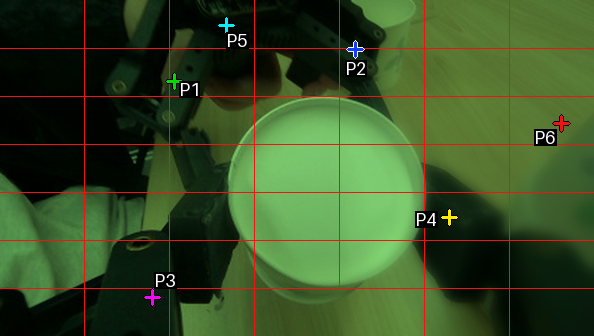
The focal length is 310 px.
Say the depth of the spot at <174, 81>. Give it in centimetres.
13.2
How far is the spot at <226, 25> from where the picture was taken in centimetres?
14.4
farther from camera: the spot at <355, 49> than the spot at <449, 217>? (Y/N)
Y
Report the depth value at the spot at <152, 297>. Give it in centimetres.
5.5
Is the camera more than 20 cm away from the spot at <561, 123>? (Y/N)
Y
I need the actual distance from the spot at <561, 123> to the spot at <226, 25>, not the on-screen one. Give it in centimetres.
29.6
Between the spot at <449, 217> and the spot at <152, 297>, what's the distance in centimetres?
6.9
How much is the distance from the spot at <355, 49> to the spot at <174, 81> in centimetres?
8.9
